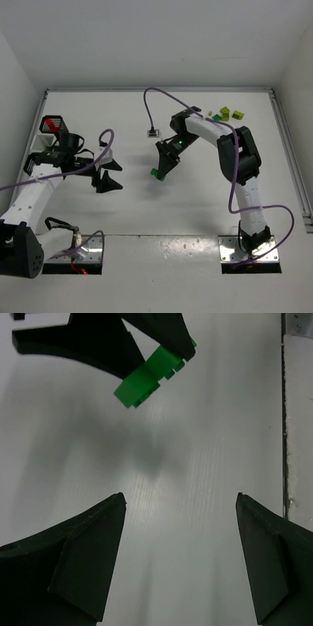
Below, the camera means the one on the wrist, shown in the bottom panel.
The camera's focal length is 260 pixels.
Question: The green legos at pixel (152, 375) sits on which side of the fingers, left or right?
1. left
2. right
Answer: 1

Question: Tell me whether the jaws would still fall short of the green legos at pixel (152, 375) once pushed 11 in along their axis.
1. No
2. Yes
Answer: 1

